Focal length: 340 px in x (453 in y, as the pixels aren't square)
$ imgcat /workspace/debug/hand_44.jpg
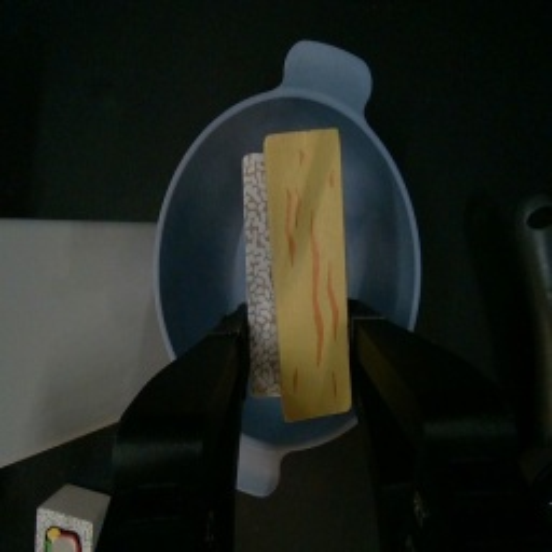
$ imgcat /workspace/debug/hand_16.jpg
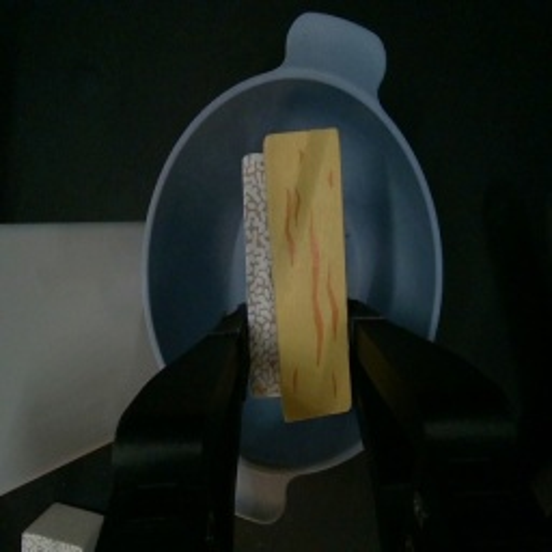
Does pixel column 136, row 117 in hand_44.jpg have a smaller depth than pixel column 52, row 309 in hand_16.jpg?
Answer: No
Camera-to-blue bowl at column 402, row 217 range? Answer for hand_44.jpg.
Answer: 5.9 inches
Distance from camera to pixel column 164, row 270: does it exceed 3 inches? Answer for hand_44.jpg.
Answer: Yes
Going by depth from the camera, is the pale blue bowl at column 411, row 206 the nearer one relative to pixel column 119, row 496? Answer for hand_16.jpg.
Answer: No
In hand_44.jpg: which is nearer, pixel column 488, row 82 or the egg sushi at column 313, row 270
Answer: The egg sushi at column 313, row 270
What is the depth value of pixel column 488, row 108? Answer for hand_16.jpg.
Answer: 6.7 inches
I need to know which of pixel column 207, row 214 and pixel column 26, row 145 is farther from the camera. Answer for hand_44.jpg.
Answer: Pixel column 26, row 145
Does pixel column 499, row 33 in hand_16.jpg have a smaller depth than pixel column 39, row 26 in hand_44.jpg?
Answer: Yes
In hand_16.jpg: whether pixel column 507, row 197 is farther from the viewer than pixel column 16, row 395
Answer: Yes
